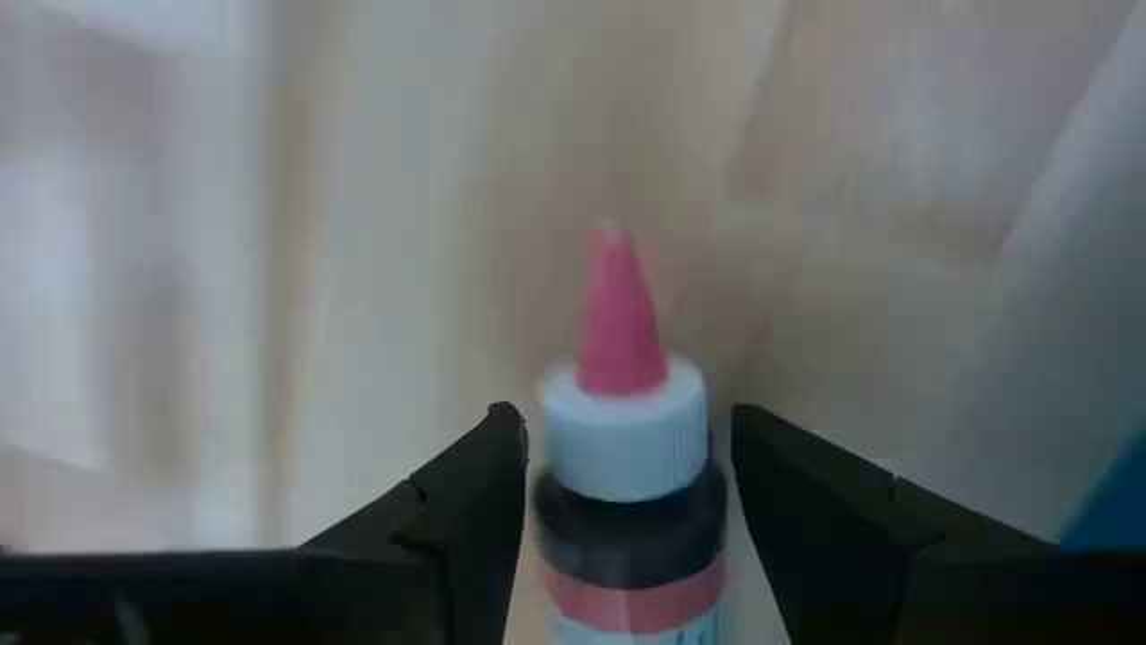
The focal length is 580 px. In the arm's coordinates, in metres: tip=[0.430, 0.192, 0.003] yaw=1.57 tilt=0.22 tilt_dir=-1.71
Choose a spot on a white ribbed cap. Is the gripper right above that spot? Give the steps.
White ribbed cap: pixel (627, 441)
Going straight down, the gripper lands at: (631, 423)
Gap right in the image ≈ 0.001 m
Gap up in the image ≈ 0.005 m, ignoring height (the point only appears below the landing spot because of the viewpoint)
Image right, in the arm's axes = (cos(yaw), sin(yaw)) = (cos(1.57), sin(1.57)) = (0.001, 1.000)
Image up, in the arm's axes = (-sin(yaw), cos(yaw)) = (-1.000, 0.001)
Move = gap right × image right + gap up × image up = 0.001 × (0.001, 1.000) + 0.005 × (-1.000, 0.001) = (-0.005, 0.001) m
Target = tip + move = (0.430, 0.192) + (-0.005, 0.001) = (0.425, 0.193) m
Length of the move = √((-0.005)² + 0.001²) = 0.005 m
Lined up (within 0.02 m)? 0.005 < 0.02, so yes
